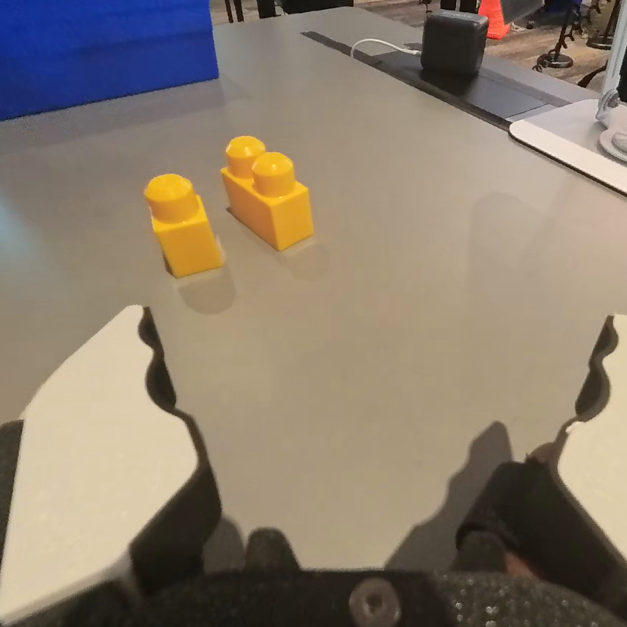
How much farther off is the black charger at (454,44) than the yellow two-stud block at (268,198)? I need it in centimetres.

22.0

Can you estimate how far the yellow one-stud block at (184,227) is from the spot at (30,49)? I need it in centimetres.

33.9

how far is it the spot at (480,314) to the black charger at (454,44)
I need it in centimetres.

43.1

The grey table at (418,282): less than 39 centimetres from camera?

Yes

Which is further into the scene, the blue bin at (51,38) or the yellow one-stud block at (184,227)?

blue bin

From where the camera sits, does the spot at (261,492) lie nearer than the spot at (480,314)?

Yes

